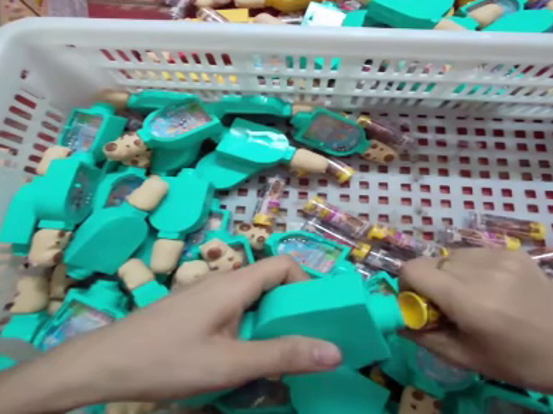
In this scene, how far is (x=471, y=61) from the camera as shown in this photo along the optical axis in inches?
13.67

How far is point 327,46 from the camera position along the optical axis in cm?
33.8

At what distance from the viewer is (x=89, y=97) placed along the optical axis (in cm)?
45.8

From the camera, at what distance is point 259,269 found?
27.5cm

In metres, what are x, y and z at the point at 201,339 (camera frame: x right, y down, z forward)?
(-0.037, 0.081, 0.251)

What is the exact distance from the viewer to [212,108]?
429 millimetres

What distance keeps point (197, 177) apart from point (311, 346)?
255 millimetres

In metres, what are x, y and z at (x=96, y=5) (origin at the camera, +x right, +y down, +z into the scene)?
(-0.249, -0.358, 0.539)

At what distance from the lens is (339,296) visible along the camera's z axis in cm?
26.5

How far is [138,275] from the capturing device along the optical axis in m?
0.434

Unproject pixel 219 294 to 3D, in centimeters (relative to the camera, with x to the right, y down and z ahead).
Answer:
(-3.0, 5.7, 25.8)

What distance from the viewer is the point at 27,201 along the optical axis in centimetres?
39.4

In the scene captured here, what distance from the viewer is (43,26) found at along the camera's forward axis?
0.335m
